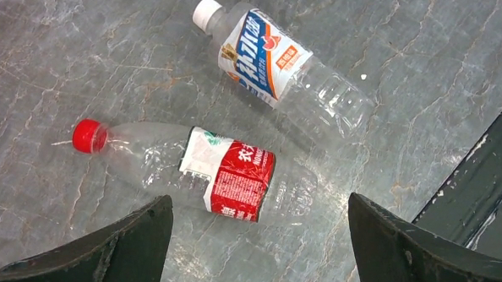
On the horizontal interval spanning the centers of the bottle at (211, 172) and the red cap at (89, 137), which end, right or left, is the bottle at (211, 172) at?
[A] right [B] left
[A]
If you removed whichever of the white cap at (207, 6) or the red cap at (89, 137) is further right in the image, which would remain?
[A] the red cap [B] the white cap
[A]
